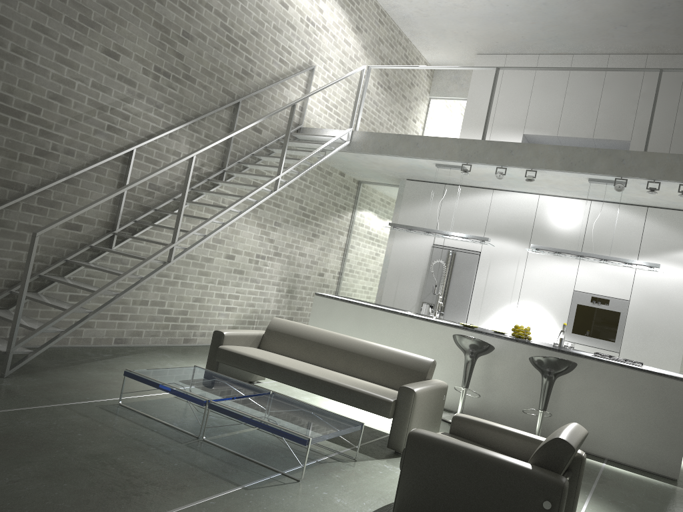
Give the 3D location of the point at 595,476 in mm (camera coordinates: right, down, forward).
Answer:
(2243, 1948, 5227)

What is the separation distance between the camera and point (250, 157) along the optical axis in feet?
26.1

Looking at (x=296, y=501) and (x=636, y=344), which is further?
(x=636, y=344)

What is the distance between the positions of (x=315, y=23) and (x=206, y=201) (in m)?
3.32

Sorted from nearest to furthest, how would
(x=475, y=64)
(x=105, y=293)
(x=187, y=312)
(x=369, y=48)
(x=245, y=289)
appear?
(x=105, y=293) → (x=187, y=312) → (x=245, y=289) → (x=369, y=48) → (x=475, y=64)

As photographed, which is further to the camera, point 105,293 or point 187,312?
point 187,312

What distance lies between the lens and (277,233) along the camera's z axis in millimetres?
8771

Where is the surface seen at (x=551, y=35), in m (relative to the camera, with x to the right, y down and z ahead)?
(3.59, -3.76, 10.08)

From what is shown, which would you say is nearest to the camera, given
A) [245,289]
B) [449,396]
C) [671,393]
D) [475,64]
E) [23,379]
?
[23,379]

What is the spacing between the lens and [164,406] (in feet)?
15.1

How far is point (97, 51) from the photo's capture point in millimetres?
5721

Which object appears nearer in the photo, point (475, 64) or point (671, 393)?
point (671, 393)

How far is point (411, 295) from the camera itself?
9212 millimetres

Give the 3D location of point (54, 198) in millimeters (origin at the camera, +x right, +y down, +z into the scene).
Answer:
(-2710, -545, 5583)

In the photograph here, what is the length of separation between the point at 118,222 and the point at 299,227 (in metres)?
3.48

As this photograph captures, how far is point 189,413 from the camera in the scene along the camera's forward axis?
15.0 ft

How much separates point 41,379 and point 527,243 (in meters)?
6.43

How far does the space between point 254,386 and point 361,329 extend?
9.38 feet

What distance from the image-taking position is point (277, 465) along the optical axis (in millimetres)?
3821

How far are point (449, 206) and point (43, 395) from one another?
6420 mm

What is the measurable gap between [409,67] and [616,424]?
509cm

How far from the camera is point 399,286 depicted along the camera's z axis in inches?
367

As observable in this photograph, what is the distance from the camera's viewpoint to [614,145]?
10376 mm
